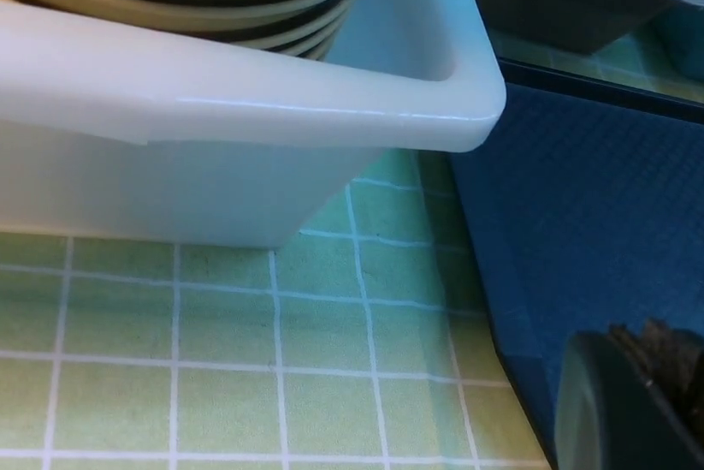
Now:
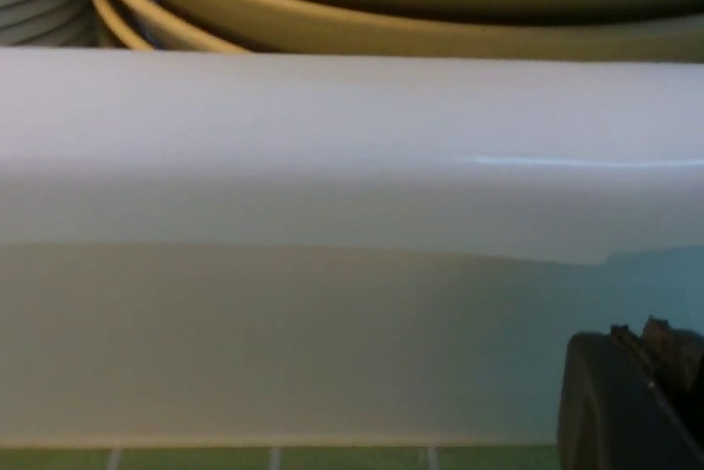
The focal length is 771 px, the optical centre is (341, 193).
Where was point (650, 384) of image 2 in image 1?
on the gripper
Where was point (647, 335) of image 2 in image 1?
on the gripper
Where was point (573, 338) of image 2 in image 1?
on the gripper
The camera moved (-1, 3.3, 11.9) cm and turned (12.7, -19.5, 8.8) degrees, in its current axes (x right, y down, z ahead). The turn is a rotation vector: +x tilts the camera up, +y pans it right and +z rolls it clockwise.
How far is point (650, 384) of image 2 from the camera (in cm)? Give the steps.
In image 1: it moves with the camera, so can't triangulate
Depth ~ 9.7 cm
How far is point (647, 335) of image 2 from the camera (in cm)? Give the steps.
In image 1: it moves with the camera, so can't triangulate
Depth ~ 11.3 cm
